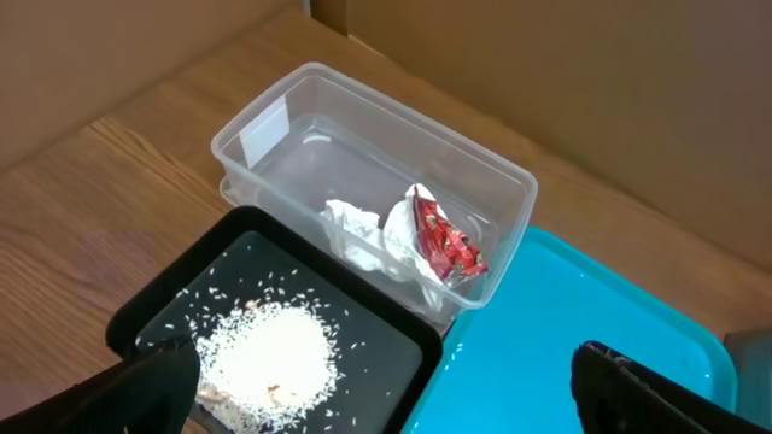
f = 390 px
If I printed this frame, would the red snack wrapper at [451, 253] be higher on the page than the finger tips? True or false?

true

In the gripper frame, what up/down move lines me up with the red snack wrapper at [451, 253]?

down 146 mm

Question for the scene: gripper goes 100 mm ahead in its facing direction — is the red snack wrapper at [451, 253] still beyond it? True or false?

true

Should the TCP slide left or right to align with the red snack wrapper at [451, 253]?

right

